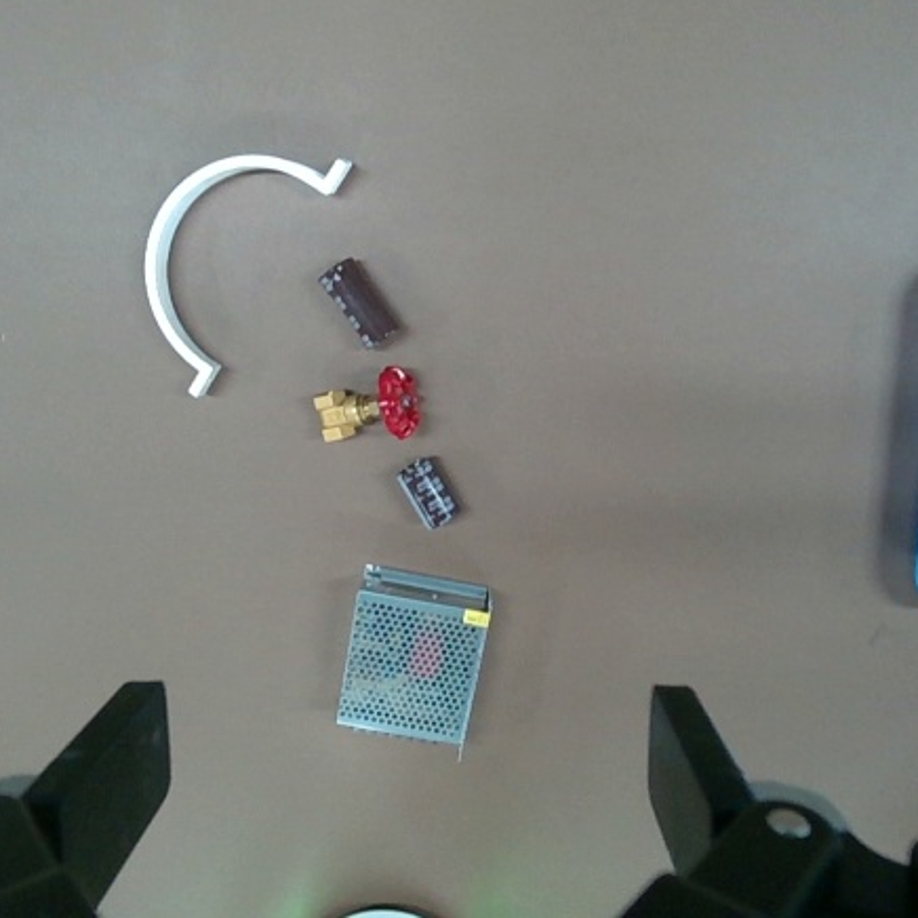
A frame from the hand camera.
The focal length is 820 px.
Determine whether the valve at pixel (348, 411) is positioned to the right of the gripper in the frame.
=> no
Work out how much the end effector should move sideways and vertically to point at the red handwheel at pixel (398, 401). Report lengths in millimeters.
=> 32 millimetres left, 41 millimetres up
Quick one: depth of the red handwheel at pixel (398, 401) (millimeters)?
=> approx. 567 millimetres
In the direction the gripper is pointing, how far off is the valve at pixel (348, 411) (millimeters)?
=> approx. 426 millimetres
vertical distance from gripper axis to the valve at pixel (348, 411) (tool frame) (millimeters)?
=> 32 millimetres up
